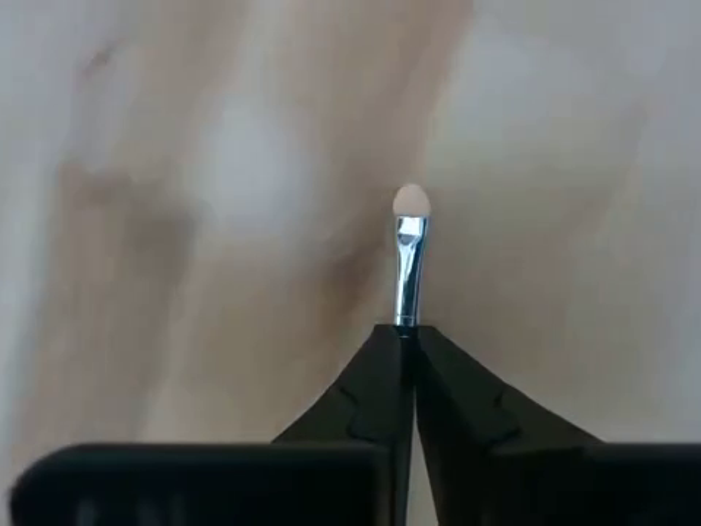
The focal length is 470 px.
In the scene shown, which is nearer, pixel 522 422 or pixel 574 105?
pixel 522 422

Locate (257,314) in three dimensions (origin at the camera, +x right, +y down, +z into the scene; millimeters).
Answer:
(-22, 12, 113)

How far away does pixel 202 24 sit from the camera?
10.7cm

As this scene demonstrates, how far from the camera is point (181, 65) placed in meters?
0.108

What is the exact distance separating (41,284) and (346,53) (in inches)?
3.61

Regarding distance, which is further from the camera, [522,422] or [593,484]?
[522,422]

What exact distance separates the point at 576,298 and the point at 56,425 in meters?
0.131

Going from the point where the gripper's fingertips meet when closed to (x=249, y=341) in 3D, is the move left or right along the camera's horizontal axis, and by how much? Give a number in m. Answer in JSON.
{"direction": "left", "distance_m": 0.038}

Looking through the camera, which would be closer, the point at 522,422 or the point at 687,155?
the point at 522,422

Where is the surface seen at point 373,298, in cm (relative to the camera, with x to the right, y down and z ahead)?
(0.5, 0.8, 11.0)

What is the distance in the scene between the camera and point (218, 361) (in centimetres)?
11.5

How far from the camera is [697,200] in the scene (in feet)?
0.331

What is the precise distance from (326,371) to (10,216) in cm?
8.5

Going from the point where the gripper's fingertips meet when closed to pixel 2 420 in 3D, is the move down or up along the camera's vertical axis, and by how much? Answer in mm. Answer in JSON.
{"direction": "down", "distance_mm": 20}

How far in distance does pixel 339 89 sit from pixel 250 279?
0.048 metres

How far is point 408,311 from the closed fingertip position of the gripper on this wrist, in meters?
0.009

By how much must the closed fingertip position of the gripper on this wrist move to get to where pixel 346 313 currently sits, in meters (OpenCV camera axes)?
(-0.014, -0.008, 0.002)

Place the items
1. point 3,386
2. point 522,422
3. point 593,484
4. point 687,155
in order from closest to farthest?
point 593,484
point 522,422
point 687,155
point 3,386

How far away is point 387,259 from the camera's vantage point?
0.357 feet

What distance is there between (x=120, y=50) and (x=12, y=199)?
0.045 metres

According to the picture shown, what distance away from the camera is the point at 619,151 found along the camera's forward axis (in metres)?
0.101

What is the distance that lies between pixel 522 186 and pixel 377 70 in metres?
0.041

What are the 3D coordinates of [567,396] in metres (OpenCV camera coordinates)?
(0.051, 0.031, 0.108)

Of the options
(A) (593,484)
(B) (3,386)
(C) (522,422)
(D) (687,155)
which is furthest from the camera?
(B) (3,386)

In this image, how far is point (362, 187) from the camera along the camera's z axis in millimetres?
108

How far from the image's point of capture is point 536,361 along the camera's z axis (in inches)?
4.26

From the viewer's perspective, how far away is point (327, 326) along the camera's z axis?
11.2 centimetres
